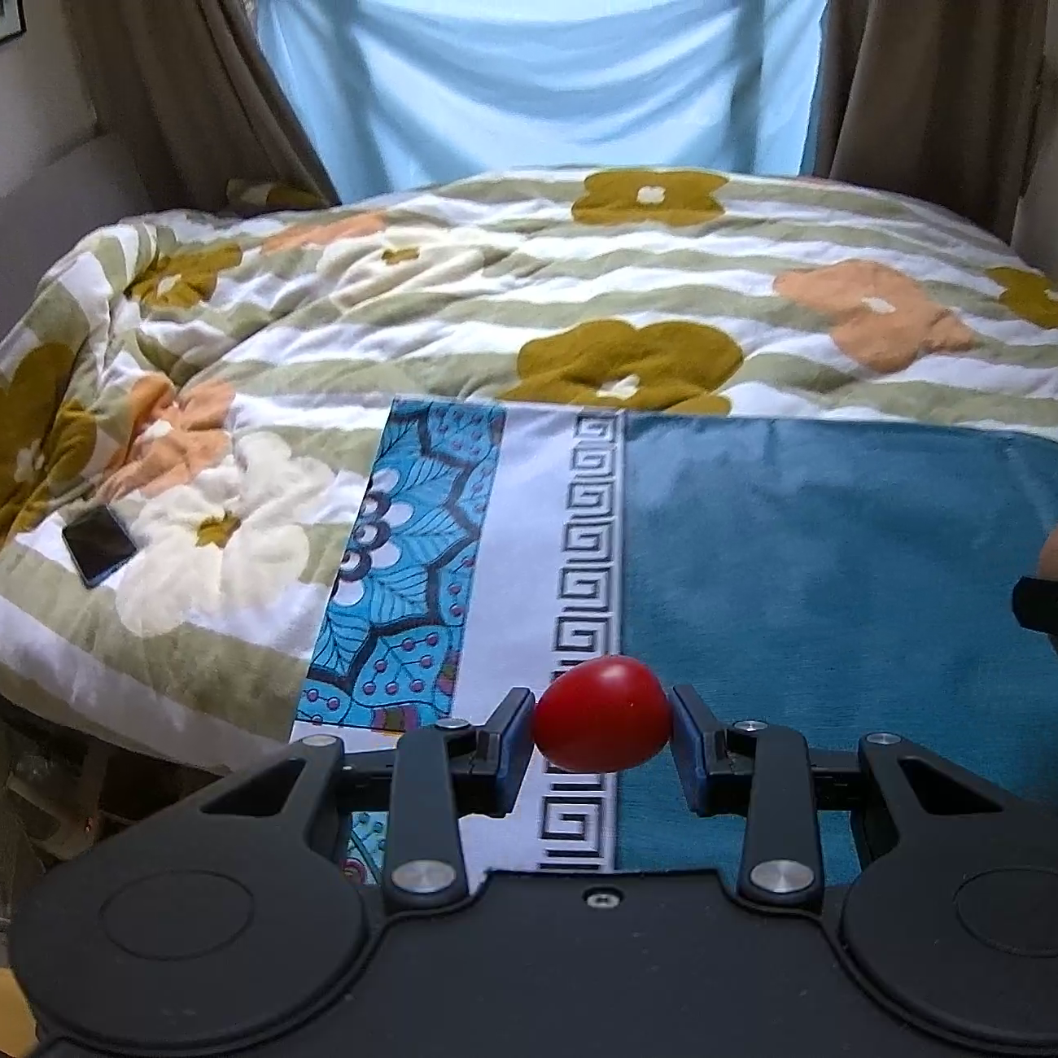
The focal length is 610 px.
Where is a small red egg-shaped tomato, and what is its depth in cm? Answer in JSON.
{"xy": [602, 718], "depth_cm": 13.2}
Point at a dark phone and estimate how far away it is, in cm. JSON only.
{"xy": [100, 545], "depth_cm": 51.3}
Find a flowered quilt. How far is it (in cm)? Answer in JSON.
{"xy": [204, 376], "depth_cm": 69.4}
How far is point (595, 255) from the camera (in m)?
0.804
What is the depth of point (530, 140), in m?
1.158
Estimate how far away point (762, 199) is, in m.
0.893
